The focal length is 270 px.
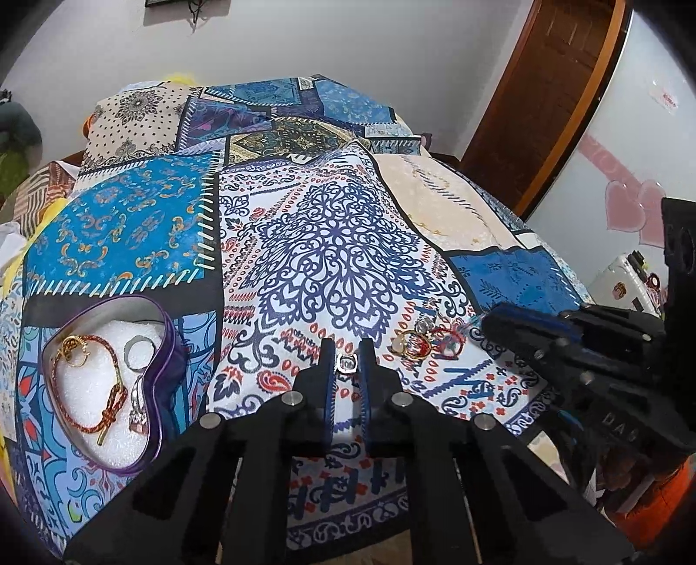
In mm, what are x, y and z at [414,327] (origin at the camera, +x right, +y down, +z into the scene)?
(36, 26, 143)

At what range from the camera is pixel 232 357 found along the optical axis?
0.368 feet

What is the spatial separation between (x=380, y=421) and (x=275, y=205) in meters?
0.20

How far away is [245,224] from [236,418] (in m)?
0.18

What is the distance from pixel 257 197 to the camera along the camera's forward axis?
23.4 centimetres

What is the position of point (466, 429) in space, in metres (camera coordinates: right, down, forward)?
(0.036, 0.046, 0.067)

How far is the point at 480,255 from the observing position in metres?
0.21

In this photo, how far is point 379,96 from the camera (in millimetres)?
1380

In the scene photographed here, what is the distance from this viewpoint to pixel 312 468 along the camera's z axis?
8.4 cm

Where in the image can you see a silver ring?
(347,363)

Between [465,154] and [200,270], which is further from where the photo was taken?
[465,154]

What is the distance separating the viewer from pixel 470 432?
64 millimetres

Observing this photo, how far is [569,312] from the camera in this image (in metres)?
0.13

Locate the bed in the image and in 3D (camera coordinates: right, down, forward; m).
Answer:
[331, 244], at (-0.011, -0.022, 0.161)

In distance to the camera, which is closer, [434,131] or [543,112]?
[543,112]

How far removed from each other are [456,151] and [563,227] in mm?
1454

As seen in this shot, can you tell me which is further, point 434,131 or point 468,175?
point 468,175

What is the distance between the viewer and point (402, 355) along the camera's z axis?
5.18 inches

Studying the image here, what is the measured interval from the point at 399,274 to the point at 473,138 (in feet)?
7.37
